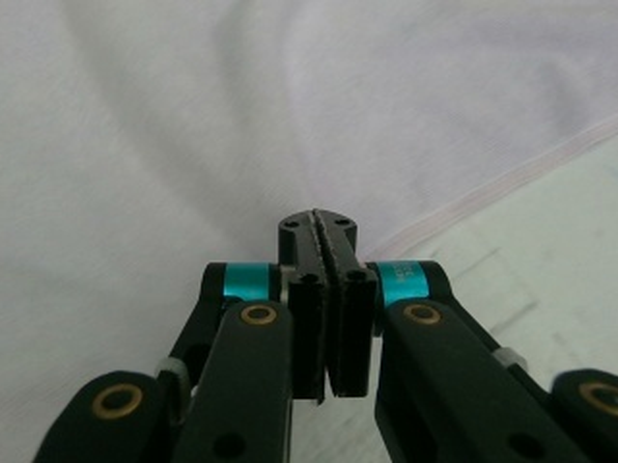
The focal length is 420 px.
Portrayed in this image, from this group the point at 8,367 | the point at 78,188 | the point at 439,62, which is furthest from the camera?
the point at 439,62

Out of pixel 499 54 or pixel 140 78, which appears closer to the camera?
pixel 140 78

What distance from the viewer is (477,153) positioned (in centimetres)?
15.8

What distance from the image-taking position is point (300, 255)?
0.293ft

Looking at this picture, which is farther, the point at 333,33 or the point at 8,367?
the point at 333,33

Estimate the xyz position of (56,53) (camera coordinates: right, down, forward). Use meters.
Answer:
(-0.097, -0.069, 0.152)

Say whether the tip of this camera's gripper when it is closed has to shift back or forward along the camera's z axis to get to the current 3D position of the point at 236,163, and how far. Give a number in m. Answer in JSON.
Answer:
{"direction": "forward", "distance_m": 0.028}

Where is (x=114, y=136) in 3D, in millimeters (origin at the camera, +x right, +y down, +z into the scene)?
(-68, -33, 140)

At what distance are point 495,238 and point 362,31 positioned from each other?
0.098m

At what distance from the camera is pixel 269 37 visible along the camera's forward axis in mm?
164

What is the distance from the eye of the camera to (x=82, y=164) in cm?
13.4

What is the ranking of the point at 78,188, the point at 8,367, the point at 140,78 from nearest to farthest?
the point at 8,367 → the point at 78,188 → the point at 140,78

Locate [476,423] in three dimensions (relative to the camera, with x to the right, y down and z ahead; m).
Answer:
(0.020, 0.023, 0.052)

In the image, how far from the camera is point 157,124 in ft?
0.471

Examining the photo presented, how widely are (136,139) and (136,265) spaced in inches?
1.82

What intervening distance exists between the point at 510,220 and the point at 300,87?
0.286 ft

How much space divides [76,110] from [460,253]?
14.1cm

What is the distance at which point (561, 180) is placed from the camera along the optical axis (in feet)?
0.518

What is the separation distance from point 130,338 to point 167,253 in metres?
0.027

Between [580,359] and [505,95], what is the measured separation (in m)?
0.099

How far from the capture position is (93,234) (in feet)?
0.411

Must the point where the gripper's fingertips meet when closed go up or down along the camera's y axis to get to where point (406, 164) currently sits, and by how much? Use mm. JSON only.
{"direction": "up", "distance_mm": 30}

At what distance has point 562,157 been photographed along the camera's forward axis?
16.2cm

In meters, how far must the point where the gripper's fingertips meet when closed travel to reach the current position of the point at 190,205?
0.044

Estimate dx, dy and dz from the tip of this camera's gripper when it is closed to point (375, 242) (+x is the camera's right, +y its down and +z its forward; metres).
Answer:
(0.023, -0.003, 0.024)

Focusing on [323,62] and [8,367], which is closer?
[8,367]

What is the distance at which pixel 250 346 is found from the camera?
6.4 cm
